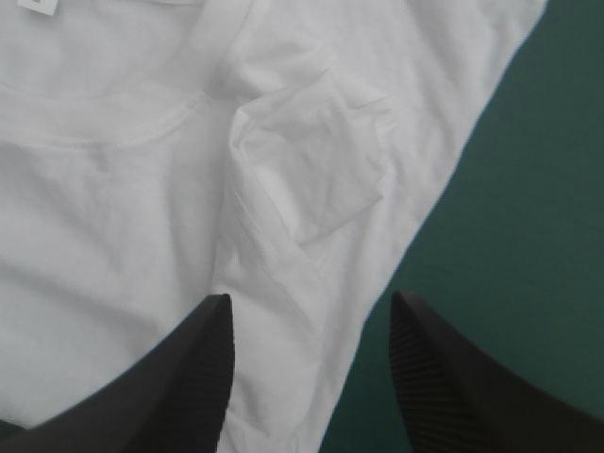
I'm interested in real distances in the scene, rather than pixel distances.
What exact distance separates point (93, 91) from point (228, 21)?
72 millimetres

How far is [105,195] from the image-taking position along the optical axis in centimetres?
23.0

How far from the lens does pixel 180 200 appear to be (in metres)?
0.23

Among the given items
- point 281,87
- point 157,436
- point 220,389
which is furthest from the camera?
point 281,87

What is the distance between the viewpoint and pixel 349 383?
0.25 meters

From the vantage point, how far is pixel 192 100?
8.70 inches

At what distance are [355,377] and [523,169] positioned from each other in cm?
13.7

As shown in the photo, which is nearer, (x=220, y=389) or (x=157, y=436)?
(x=157, y=436)

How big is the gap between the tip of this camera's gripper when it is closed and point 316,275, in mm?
106

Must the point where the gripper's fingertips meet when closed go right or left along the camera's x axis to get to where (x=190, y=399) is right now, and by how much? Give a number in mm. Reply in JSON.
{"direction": "left", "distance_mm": 21}

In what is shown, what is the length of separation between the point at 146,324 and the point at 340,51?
16.5 centimetres

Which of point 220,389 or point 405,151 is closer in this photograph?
point 220,389

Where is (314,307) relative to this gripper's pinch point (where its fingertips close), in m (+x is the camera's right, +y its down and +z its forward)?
(0.005, 0.018, 0.106)

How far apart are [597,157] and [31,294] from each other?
0.936ft

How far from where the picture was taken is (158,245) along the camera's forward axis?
9.20 inches

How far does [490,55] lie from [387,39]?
0.157ft

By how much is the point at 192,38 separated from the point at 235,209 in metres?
0.08

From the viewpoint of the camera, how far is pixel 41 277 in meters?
0.23

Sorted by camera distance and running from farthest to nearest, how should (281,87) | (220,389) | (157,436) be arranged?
(281,87), (220,389), (157,436)

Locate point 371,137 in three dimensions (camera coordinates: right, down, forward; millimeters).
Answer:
(33, -32, 220)

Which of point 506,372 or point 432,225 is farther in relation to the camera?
point 432,225

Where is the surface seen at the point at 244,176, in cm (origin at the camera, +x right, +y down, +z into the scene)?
(-2.6, -1.3, 21.6)

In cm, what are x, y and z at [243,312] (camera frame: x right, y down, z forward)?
(-2.8, 5.2, 22.4)

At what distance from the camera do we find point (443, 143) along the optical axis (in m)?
0.23

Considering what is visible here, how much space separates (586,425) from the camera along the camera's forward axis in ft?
0.21

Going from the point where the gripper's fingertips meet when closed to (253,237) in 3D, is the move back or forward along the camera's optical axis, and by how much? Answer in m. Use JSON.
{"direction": "forward", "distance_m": 0.096}

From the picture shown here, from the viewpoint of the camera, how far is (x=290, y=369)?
0.23 m
